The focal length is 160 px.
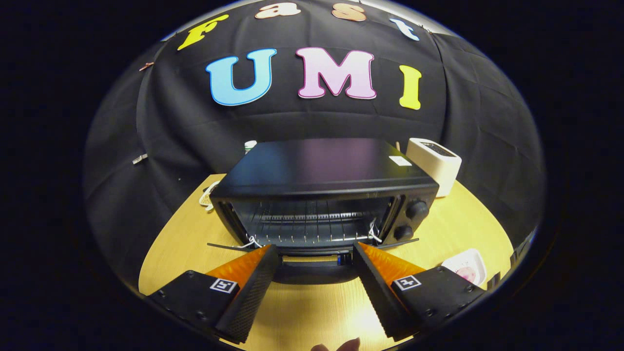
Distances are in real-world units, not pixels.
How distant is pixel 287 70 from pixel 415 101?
66.8cm

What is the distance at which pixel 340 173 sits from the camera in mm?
221

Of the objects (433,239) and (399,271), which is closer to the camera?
(399,271)

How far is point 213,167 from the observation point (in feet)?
2.31

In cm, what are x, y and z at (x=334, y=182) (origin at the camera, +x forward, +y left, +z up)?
(20.2, -2.3, -0.1)

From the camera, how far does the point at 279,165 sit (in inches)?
9.80

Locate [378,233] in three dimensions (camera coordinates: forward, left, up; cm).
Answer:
(26.7, -11.6, -10.9)

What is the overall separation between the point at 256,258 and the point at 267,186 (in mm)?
111

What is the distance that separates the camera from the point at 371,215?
0.30 metres

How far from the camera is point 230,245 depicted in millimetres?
305

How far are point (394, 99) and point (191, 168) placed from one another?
1123 mm

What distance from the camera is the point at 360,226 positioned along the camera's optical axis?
0.997 feet

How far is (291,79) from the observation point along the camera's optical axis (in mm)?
532

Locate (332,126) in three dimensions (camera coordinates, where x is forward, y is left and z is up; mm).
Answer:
(683, -75, 288)

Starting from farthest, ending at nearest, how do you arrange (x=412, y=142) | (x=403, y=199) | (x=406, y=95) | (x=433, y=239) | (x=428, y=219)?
(x=406, y=95) → (x=412, y=142) → (x=428, y=219) → (x=433, y=239) → (x=403, y=199)

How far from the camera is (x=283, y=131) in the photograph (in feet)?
2.19

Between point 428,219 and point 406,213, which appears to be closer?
point 406,213

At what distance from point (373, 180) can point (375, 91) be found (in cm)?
65.4

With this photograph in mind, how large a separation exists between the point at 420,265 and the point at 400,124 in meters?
0.76

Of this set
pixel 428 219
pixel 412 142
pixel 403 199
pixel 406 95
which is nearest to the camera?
pixel 403 199

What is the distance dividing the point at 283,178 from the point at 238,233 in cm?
13.7

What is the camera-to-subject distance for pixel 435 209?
372 mm
